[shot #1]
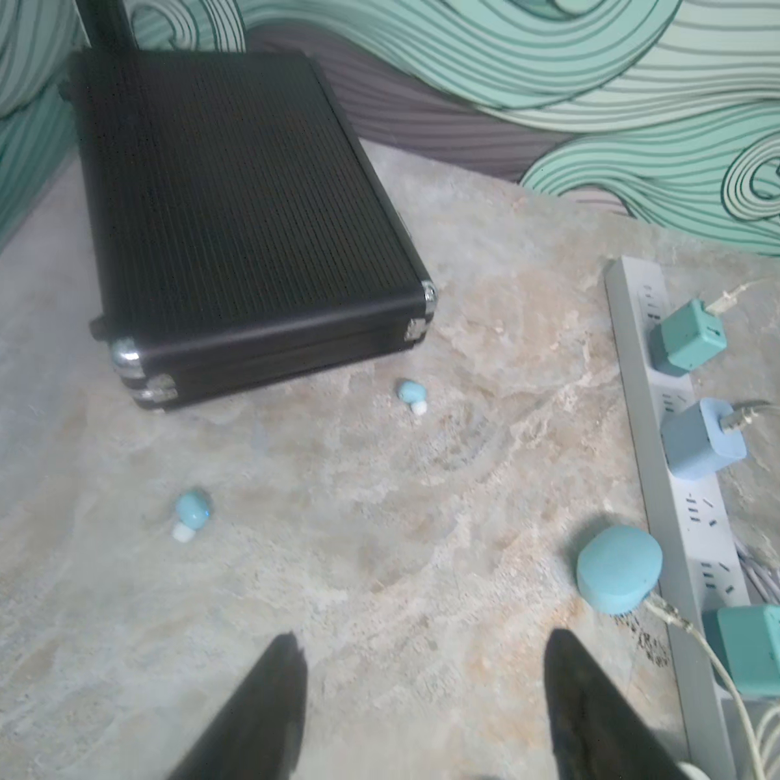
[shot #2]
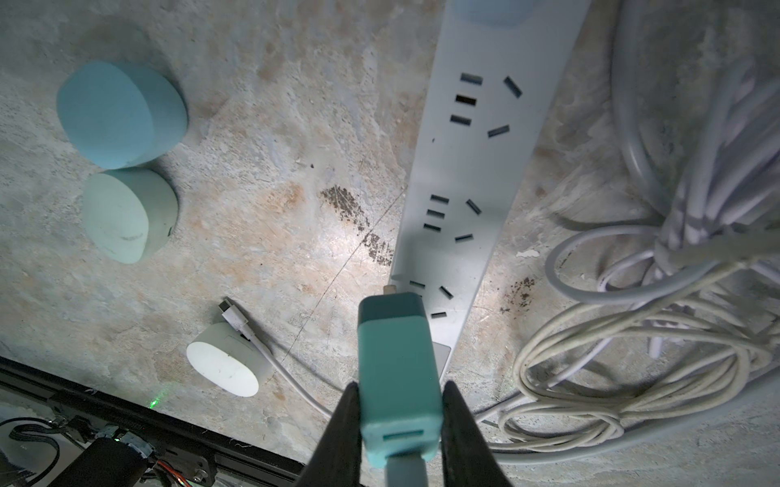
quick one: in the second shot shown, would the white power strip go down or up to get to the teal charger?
down

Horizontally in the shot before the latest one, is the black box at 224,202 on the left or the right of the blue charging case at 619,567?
left

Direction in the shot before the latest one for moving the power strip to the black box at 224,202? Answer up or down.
up

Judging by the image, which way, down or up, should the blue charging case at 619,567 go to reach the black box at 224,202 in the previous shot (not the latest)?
up

